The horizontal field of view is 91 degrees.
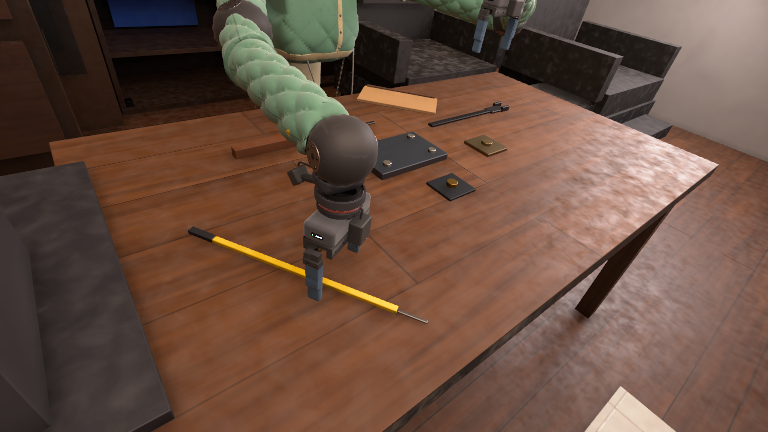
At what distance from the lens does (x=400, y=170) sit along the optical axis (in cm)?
89.7

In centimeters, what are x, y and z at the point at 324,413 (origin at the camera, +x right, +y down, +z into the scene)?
(-7.2, 23.8, 45.5)

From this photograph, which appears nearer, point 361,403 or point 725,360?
point 361,403

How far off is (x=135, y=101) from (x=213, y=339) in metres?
2.74

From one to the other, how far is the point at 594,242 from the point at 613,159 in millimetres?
470

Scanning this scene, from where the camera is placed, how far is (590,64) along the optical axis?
237.9 cm

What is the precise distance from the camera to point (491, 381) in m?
1.34

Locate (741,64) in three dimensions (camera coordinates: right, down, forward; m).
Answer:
(3.054, -1.294, 3.223)

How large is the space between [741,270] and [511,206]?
6.664 ft

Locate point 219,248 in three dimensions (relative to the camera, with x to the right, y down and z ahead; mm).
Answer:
(-281, 56, 645)

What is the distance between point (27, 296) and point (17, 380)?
0.562 ft

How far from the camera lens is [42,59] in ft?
5.01

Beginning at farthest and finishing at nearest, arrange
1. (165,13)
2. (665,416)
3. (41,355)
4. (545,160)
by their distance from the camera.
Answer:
(165,13) → (665,416) → (545,160) → (41,355)

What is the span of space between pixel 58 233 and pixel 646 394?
1780 mm

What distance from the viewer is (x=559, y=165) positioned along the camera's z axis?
105.0cm

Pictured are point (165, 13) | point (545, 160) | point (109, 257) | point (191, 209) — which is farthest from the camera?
point (165, 13)

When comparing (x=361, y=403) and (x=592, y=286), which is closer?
(x=361, y=403)

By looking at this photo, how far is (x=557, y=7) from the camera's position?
2.93 meters

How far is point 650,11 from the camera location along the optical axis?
11.787 feet

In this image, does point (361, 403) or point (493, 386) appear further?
point (493, 386)

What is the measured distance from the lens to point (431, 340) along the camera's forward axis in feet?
1.82

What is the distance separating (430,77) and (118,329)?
2.22 meters

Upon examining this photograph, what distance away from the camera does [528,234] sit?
78.4 centimetres
